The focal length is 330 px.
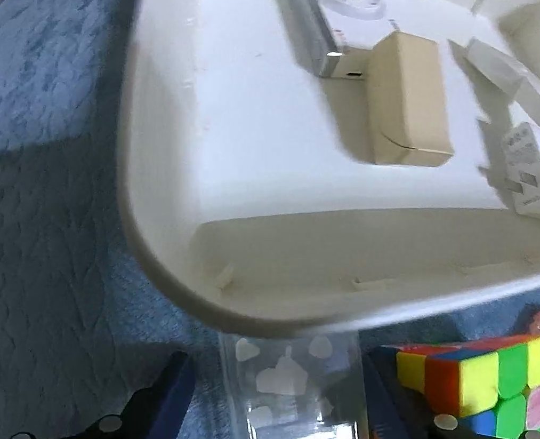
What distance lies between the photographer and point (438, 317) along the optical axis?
13.2cm

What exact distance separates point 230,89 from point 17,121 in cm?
11.5

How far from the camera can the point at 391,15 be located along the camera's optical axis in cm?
19.1

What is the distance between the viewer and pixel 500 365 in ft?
0.244

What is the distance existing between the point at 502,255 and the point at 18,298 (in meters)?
0.240

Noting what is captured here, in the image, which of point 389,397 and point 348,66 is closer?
point 389,397

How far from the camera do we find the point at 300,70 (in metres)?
0.160

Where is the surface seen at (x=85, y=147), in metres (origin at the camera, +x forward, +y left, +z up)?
(0.132, 0.084, 0.036)

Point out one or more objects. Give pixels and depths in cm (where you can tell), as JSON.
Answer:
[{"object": "clear box", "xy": [299, 403]}, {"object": "puzzle cube", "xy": [475, 382], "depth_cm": 7.1}, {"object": "clear lid", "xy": [513, 78]}, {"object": "white charger", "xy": [539, 174], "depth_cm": 13.6}, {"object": "beige case", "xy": [406, 99], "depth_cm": 11.8}]

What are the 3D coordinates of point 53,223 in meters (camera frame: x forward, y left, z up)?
(0.121, 0.093, 0.002)

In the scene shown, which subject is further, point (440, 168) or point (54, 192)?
point (440, 168)

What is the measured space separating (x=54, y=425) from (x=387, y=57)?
0.696ft

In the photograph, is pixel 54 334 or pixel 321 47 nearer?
pixel 54 334

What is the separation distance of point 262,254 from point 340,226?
0.035 metres

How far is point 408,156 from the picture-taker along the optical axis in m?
0.125

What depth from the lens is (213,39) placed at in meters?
0.159

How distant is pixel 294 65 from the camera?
16.0 centimetres

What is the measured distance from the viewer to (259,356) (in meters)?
0.117
